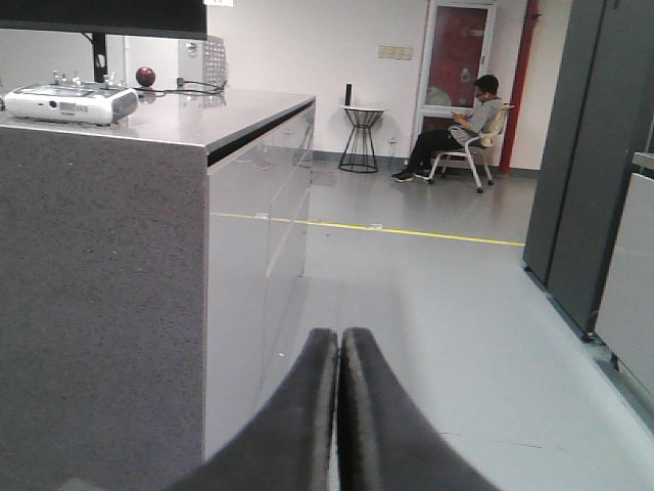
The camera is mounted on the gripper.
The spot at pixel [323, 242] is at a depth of 3.31 metres.
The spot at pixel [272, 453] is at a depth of 0.07 metres.
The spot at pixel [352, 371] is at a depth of 0.09 metres.
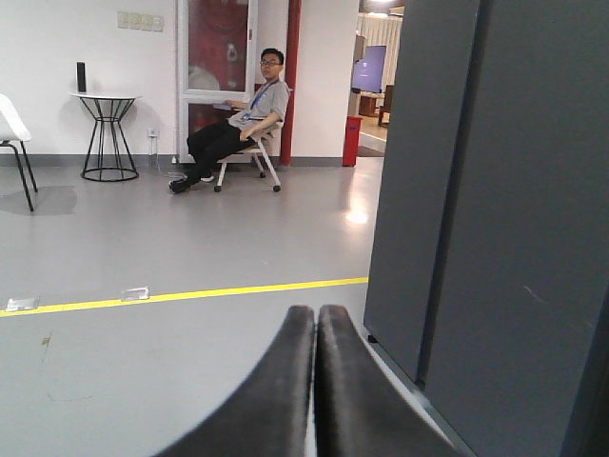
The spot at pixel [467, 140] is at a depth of 1.29 metres.
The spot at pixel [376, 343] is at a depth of 1.83 metres.
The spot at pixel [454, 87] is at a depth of 1.33 metres.
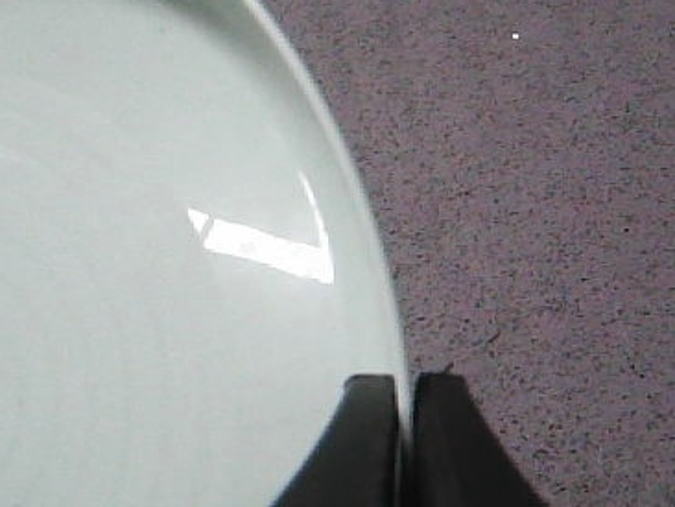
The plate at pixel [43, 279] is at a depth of 0.16 metres.
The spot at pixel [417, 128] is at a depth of 0.50 metres.
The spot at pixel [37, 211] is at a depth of 0.16 metres.
